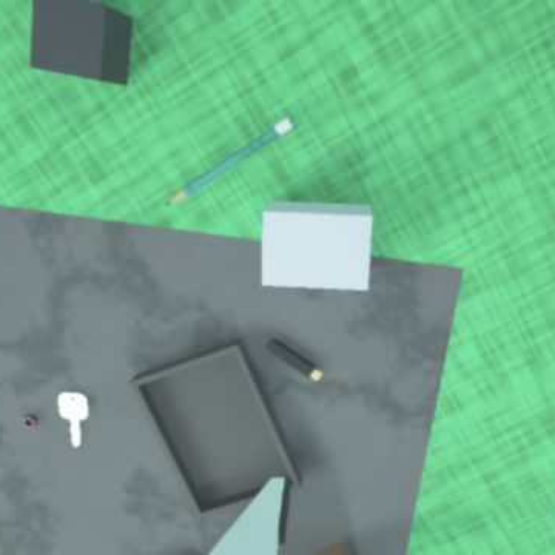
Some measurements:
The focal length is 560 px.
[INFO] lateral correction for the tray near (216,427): Left: 0.12 m.
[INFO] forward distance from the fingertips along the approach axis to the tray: 0.28 m.
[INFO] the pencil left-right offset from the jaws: Left: 0.10 m.
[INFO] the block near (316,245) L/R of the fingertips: Left.
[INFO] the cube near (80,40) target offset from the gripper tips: Left: 0.19 m, up: 0.15 m and forward: 0.24 m.
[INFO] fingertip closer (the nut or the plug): The plug.
